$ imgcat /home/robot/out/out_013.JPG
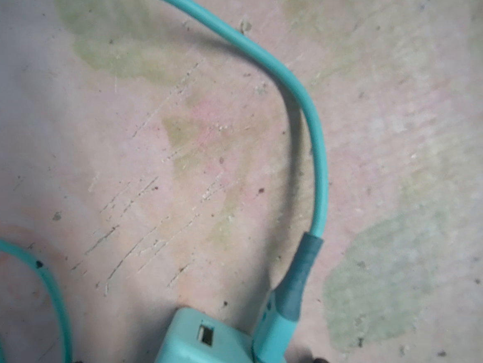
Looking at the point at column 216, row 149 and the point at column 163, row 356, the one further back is the point at column 216, row 149.
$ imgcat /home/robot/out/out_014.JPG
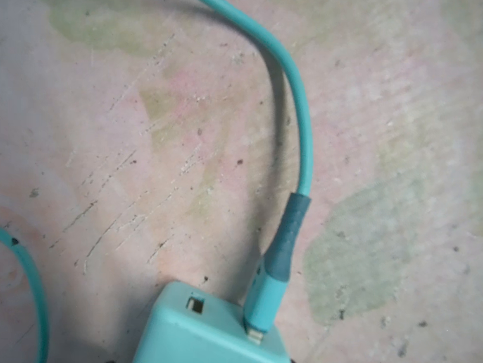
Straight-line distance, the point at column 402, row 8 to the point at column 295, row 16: 1.2 inches.
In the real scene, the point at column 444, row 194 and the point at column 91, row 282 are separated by 4.7 inches, point to point.
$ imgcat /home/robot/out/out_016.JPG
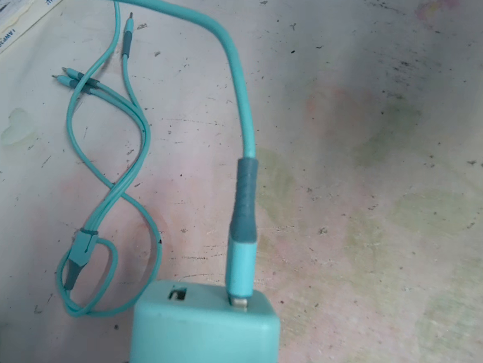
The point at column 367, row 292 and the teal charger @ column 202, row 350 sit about 5.1 inches from each other.
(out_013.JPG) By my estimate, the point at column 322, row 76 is 3.7 inches from the camera.
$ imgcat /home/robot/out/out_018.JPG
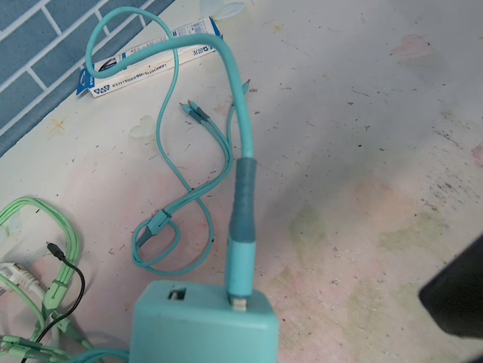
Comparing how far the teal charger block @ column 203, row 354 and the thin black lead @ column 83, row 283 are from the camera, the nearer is the teal charger block.
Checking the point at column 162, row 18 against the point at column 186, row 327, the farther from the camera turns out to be the point at column 162, row 18.
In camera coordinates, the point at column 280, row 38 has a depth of 14.7 inches.
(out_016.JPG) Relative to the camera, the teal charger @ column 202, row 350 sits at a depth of 2.6 inches.
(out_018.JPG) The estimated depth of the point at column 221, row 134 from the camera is 12.0 inches.
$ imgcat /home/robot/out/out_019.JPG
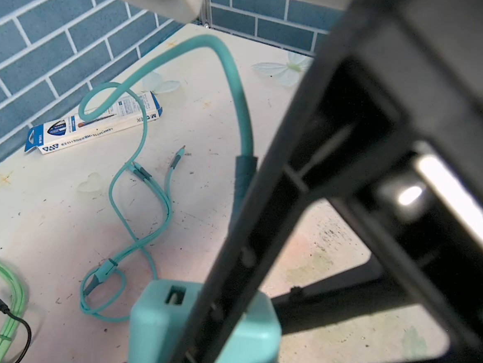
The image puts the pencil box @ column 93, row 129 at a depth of 15.3 inches.
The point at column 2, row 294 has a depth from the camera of 10.0 inches.
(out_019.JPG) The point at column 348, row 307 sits 3.6 inches from the camera.
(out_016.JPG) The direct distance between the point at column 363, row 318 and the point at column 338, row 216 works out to 2.2 inches.
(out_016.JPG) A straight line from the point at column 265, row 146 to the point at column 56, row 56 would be 8.1 inches long.
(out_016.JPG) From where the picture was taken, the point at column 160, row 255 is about 7.0 inches away.
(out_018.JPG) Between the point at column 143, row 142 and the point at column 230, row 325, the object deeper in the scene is the point at column 143, row 142.
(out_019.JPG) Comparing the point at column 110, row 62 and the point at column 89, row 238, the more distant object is the point at column 110, row 62.
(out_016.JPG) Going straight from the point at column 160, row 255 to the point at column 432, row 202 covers 6.6 inches.
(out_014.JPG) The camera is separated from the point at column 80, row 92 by 3.6 inches.
